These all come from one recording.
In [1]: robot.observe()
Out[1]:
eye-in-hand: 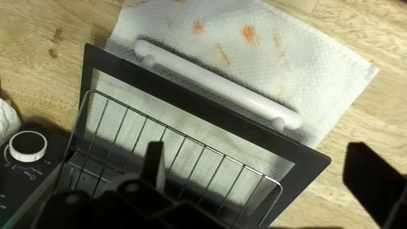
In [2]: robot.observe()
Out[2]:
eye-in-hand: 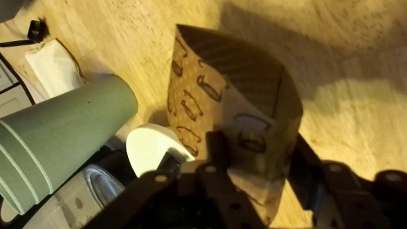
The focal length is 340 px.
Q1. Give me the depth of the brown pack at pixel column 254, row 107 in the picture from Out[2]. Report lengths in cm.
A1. 14.4

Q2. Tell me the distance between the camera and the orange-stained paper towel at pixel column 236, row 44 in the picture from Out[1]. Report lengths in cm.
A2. 36.9

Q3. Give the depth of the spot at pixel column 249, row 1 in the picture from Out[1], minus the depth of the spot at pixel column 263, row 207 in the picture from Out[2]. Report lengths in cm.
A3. 18.8

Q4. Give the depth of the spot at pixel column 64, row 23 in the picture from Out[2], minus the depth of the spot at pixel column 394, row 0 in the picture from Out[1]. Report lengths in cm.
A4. 9.4

